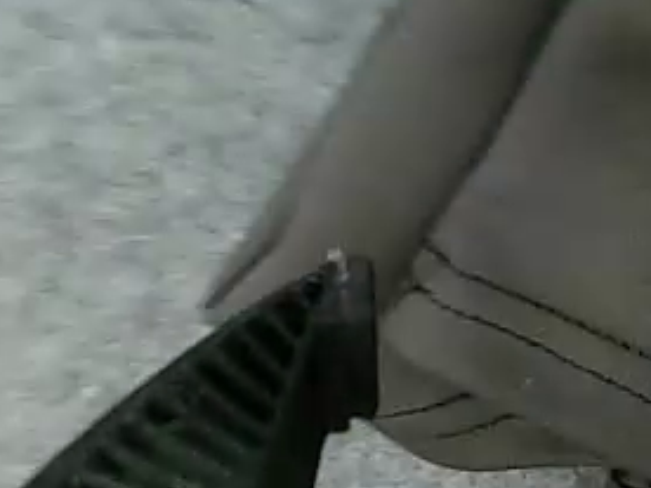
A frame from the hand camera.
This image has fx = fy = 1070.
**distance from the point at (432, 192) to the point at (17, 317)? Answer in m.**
0.080 m

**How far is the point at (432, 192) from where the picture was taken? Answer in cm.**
16.8 cm

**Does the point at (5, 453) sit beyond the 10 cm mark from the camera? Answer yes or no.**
yes

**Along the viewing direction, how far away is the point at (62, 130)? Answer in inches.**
7.3 in

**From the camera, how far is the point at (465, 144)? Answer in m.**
0.165 m

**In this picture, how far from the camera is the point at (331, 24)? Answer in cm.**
17.6 cm

